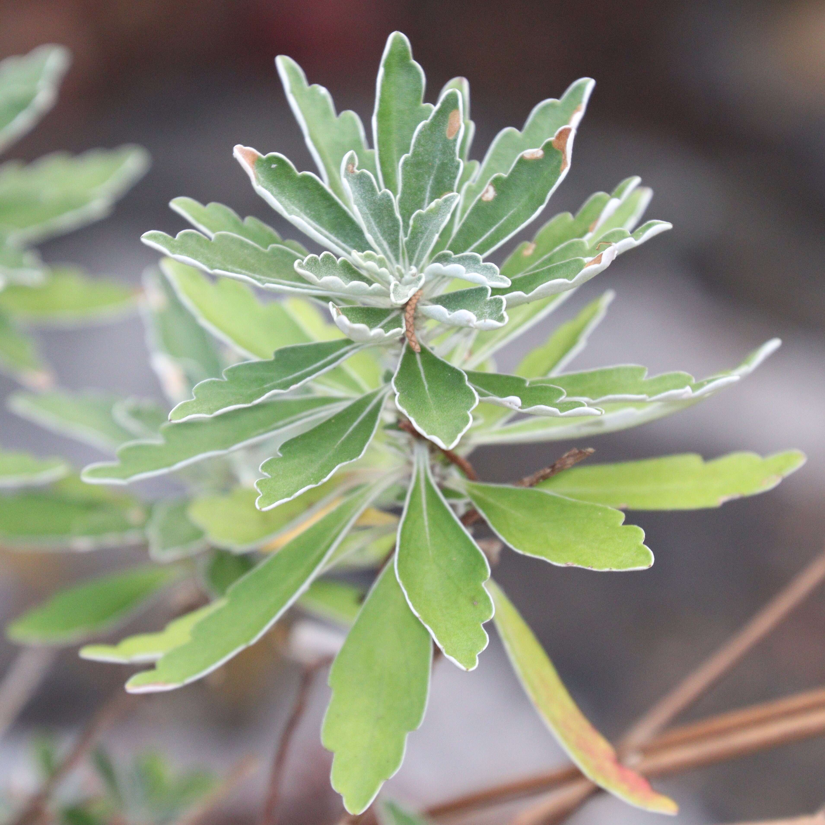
How far off is the green leaf located at x=674, y=482 from whoever took this picture? No need to be exact. Reply in plain English. That's 164 mm.
Straight-line distance, the green leaf located at x=674, y=482 to the dry brown stick located at x=537, y=477? No need to be exact. Reply in plain English. ~18 mm
